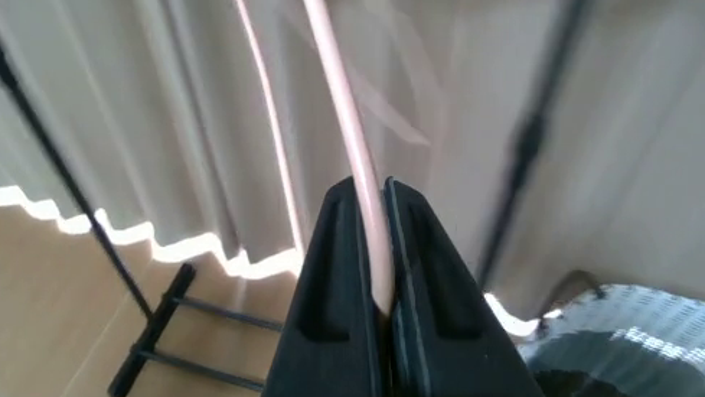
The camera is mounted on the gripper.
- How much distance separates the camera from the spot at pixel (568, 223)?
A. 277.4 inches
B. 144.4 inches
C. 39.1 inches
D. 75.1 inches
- C
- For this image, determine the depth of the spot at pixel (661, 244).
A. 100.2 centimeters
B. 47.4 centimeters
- A
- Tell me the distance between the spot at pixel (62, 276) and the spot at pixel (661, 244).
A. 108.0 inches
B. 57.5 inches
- B
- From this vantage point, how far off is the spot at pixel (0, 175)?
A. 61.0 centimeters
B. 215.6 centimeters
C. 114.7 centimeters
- C
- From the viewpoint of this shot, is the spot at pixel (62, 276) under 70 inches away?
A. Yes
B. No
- A
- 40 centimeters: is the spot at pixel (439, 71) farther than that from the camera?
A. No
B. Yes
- B
